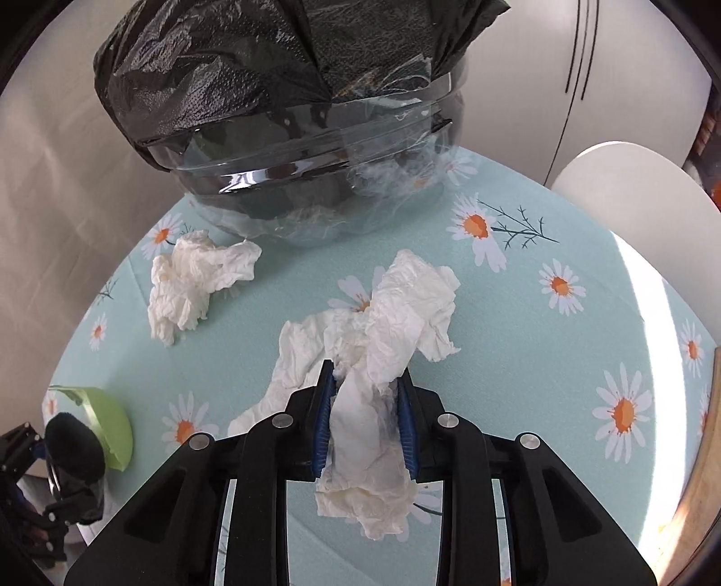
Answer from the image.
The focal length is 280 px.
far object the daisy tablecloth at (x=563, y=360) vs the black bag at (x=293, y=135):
The daisy tablecloth.
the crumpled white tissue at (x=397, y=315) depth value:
105 millimeters.
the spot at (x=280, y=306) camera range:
174 millimeters.
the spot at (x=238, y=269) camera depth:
169 millimeters.
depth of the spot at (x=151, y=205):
384 millimeters.
